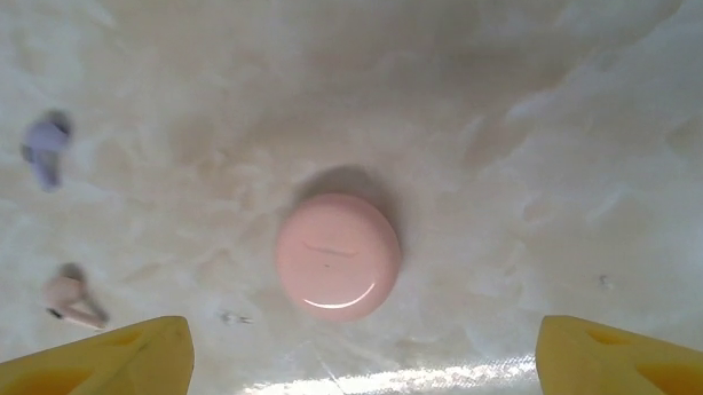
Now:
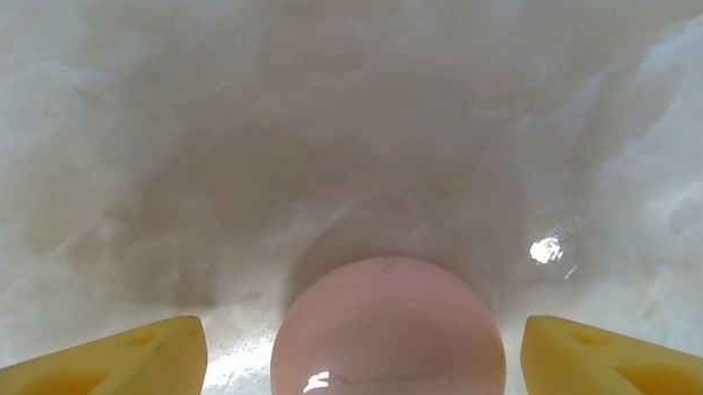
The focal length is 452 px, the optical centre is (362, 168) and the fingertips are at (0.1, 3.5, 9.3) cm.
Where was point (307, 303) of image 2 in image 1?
[297, 218]
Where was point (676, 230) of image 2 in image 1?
[528, 219]
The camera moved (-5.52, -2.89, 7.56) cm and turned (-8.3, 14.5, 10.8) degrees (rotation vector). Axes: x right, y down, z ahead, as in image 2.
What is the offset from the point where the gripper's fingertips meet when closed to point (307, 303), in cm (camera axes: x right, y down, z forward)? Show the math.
Same point in image 1: (297, 218)
Lens distortion: small
Without the rotation = (297, 218) rotated by (8.3, -14.5, -10.8) degrees = (180, 177)
Disparity in x = 180 - 307 = -127 px
Pixels from centre = 180 - 362 = -182 px
Depth = (focal length * move right - pixels from centre * move ahead) / disparity = (452 * (-5.52) - (-182) * 7.56) / (-127) = (-2495.04 - (-1375.92)) / (-127) = -1119.12 / (-127) = 8.8 cm
Right of the camera = (x - centre x) * depth / focal length = (307 - 362) * 8.8 / 452 = -1.1 cm
Down from the camera = (y - centre y) * depth / focal length = (303 - 168) * 8.8 / 452 = 2.6 cm
Offset = (right, down, depth) - fingertips = (-1.1, 2.6, 8.8) - (0.1, 3.5, 9.3) = (-1.2, -0.9, -0.5) cm
Would the fingertips close on that exact spot? maybe
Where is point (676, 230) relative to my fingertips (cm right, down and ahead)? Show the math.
Same point in image 1: (528, 219)
Lens distortion: small
Without the rotation = (528, 219) rotated by (8.3, -14.5, -10.8) degrees = (407, 133)
Disparity in x = 407 - 676 = -269 px
Pixels from centre = 407 - 362 = 45 px
Depth = (focal length * move right - pixels from centre * move ahead) / disparity = (452 * (-5.52) - 45 * 7.56) / (-269) = (-2495.04 - 340.2) / (-269) = -2835.24 / (-269) = 10.5 cm
Right of the camera = (x - centre x) * depth / focal length = (676 - 362) * 10.5 / 452 = 7.3 cm
Down from the camera = (y - centre y) * depth / focal length = (230 - 168) * 10.5 / 452 = 1.4 cm
Offset = (right, down, depth) - fingertips = (7.3, 1.4, 10.5) - (0.1, 3.5, 9.3) = (7.2, -2.1, 1.2) cm
Would the fingertips close on that exact spot? no
